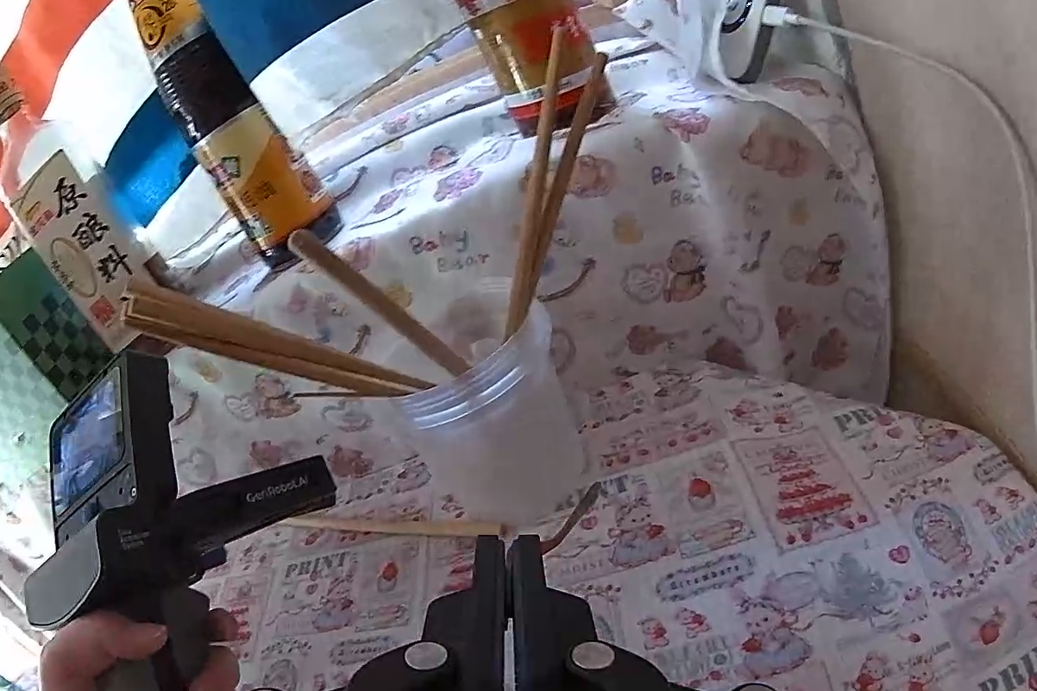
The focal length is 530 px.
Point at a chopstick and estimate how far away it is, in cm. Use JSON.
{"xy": [537, 187], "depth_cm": 18.5}
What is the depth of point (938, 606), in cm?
15.3
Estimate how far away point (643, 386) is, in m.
0.32
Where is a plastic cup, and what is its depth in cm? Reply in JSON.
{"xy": [498, 440], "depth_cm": 24.0}
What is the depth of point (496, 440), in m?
0.24
